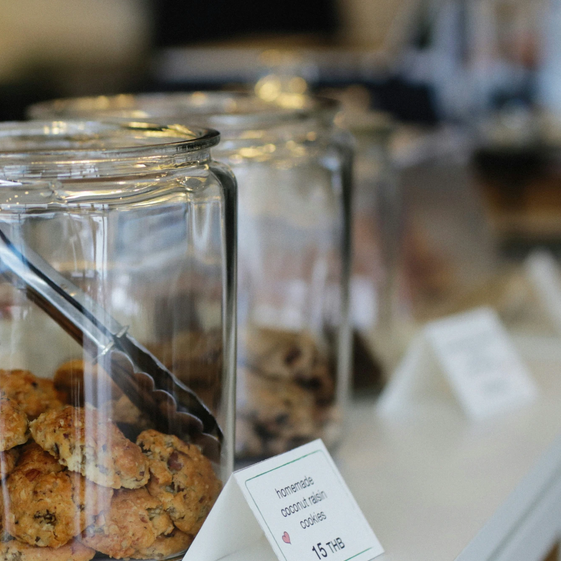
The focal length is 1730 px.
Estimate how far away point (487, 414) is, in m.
1.11
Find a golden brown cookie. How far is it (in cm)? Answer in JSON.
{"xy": [33, 556], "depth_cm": 79.7}
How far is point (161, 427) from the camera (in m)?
0.82
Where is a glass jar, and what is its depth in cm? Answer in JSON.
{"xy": [5, 363], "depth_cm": 80.1}
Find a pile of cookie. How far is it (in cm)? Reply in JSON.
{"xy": [33, 471], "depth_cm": 79.0}
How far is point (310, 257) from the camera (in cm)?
109.7
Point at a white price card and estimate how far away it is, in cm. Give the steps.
Location: (461, 369)
Opposite edges: (389, 378), (522, 361)
Apparent size = sqrt((522 - 389)**2 + (378 - 361)**2) = 134 px
True size ~ 8.8 cm
Distance from the camera = focal length * true size / apparent size = 1730 * 8.8 / 134 = 113.6 cm
